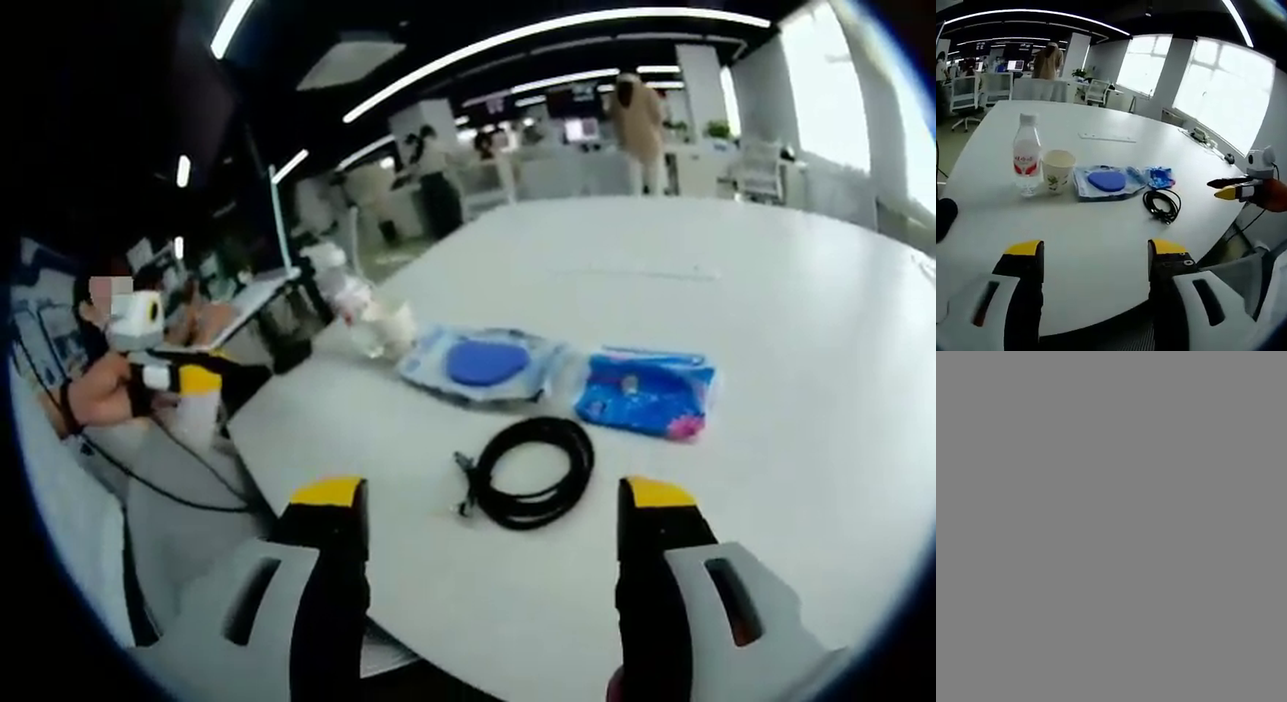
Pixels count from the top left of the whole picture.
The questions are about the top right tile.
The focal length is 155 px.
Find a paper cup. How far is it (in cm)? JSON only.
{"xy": [1057, 171], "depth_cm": 29.5}
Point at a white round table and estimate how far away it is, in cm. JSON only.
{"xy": [1077, 242], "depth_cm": 26.1}
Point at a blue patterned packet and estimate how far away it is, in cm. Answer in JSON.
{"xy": [1159, 176], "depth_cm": 49.6}
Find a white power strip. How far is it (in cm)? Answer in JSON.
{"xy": [1108, 136], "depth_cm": 68.4}
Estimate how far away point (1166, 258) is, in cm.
8.2
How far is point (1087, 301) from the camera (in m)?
0.177
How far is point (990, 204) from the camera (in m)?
0.261
